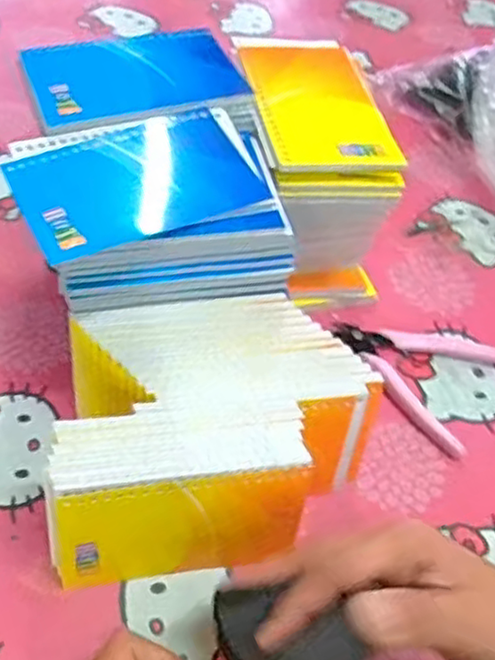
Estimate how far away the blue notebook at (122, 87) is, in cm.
42.0
